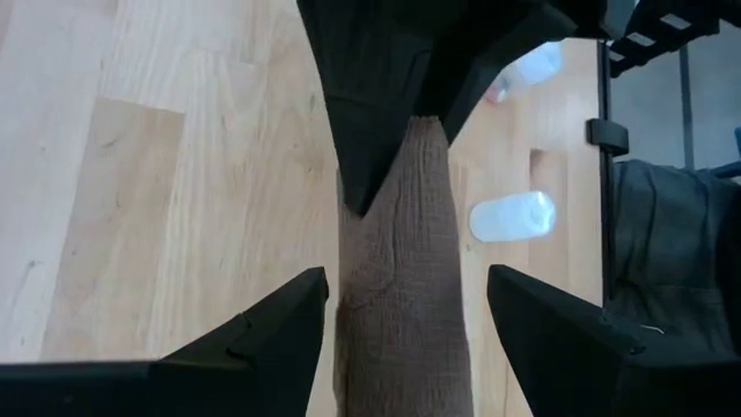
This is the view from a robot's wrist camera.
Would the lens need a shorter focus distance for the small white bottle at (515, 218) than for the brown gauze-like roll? No.
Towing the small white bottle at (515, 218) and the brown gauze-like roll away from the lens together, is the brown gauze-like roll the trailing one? Yes.
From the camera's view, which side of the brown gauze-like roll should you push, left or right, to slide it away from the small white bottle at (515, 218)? Right.
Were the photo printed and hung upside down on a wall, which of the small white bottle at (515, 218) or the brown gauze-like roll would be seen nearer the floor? The small white bottle.
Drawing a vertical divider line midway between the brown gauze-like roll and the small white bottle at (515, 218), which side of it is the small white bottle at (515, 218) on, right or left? Right.
